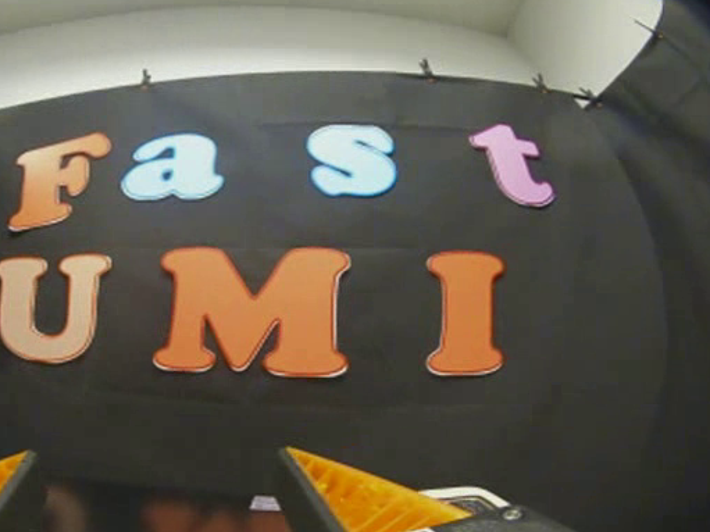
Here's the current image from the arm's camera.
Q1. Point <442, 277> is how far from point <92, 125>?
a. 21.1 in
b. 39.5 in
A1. b. 39.5 in

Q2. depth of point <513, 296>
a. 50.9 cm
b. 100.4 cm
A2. b. 100.4 cm

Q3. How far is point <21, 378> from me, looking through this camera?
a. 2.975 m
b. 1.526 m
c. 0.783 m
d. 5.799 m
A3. c. 0.783 m

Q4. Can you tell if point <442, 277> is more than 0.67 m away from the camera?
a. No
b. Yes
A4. b. Yes

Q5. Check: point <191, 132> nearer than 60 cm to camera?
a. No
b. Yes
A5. a. No

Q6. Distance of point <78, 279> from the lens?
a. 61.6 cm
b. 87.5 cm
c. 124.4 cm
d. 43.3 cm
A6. b. 87.5 cm

